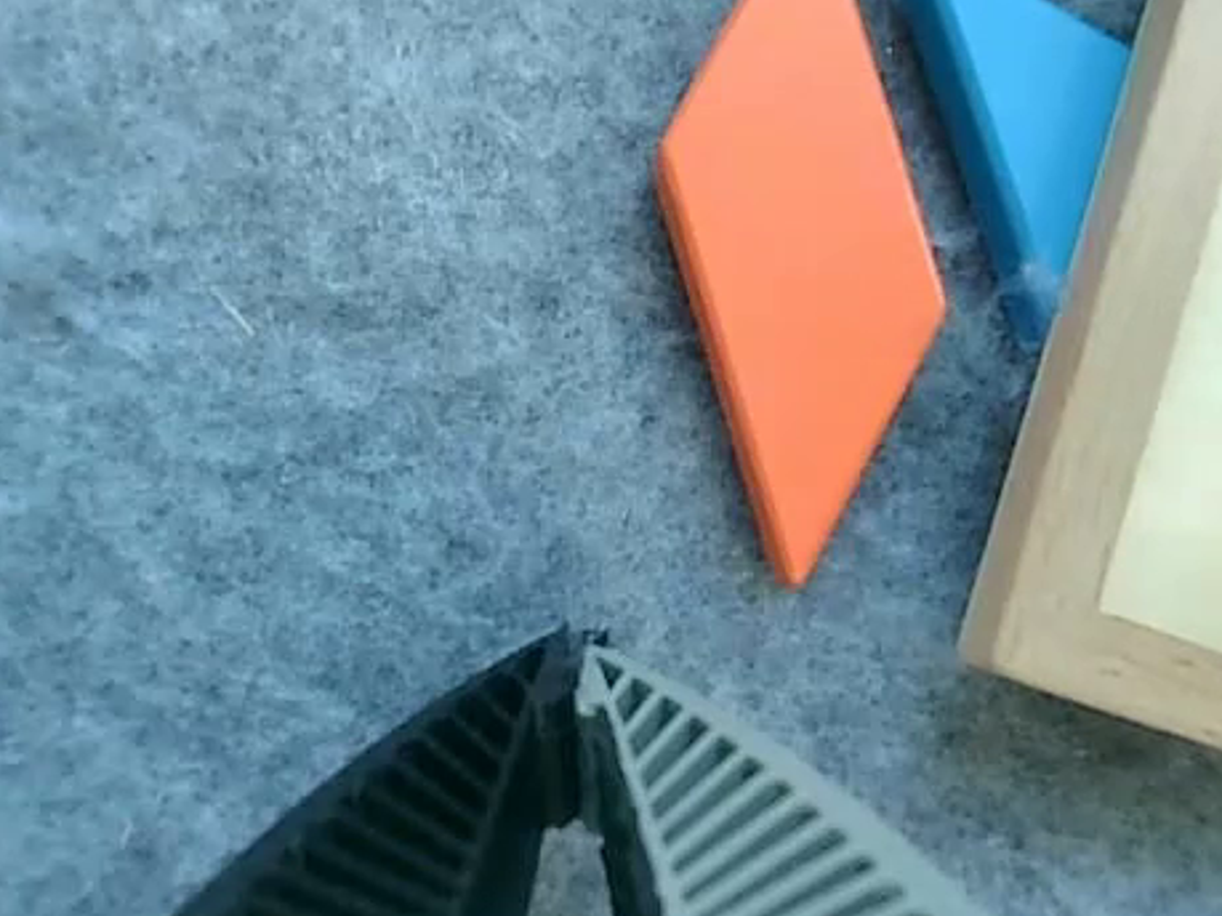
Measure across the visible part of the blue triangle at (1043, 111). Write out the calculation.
True span: about 2.0 cm
Edge pixels: (948, 145), (1119, 85)
Apparent span = sqrt((1119 - 948)^2 + (145 - 85)^2) = 181 px
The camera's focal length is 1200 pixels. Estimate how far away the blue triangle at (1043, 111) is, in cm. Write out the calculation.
Depth = focal length * true span / apparent span = 1200 * 2.0 / 181 = 13.3 cm
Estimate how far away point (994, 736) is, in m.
0.136
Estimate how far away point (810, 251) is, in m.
0.127
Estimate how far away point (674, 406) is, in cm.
13.3
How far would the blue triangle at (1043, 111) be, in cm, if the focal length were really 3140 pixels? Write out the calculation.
Depth = focal length * true span / apparent span = 3140 * 2.0 / 181 = 34.7 cm
